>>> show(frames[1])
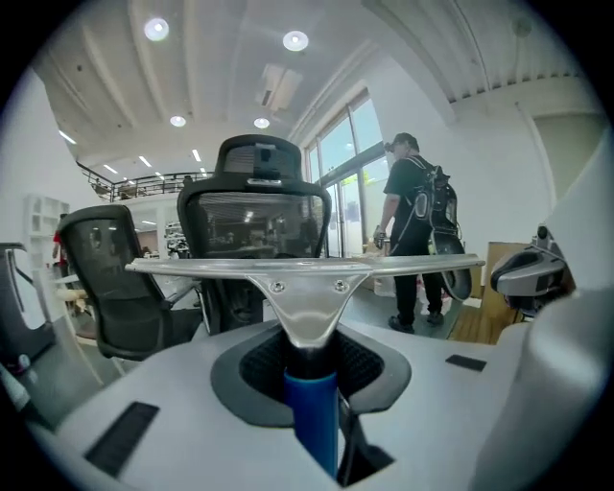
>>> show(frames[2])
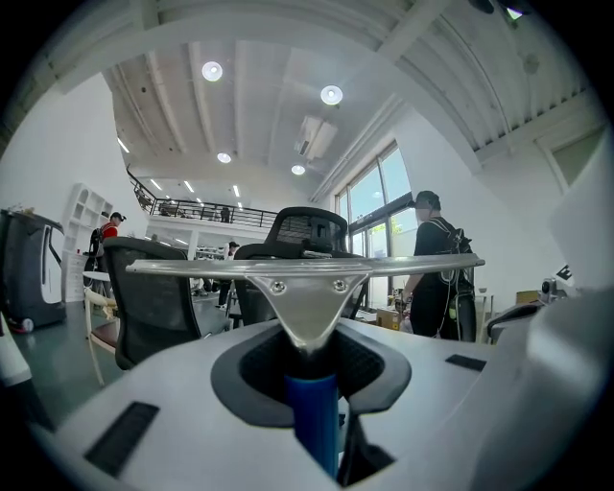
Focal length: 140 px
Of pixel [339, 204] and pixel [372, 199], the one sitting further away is pixel [339, 204].
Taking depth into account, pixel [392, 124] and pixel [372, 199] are 214 centimetres apart.
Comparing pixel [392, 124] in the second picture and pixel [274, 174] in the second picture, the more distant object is pixel [274, 174] in the second picture.
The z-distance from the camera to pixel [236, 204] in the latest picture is 570 centimetres.
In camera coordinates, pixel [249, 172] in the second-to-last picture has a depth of 38 centimetres.
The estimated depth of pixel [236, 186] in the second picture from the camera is 555 centimetres.
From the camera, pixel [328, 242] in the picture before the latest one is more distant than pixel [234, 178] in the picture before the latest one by 424 centimetres.
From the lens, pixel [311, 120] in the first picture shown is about 382 centimetres away.
